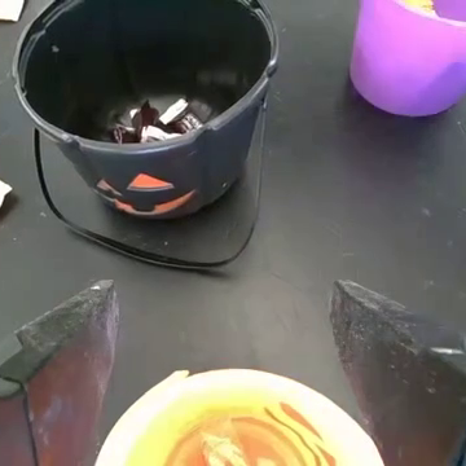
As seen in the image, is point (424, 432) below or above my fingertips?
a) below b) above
a
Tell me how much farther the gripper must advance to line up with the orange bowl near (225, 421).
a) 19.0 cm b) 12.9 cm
b
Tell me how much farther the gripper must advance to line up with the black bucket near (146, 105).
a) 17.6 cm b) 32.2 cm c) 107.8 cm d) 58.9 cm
b
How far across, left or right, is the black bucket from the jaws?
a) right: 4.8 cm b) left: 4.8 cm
b
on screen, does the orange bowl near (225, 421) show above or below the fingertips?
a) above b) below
b
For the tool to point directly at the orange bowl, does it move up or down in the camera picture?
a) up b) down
b
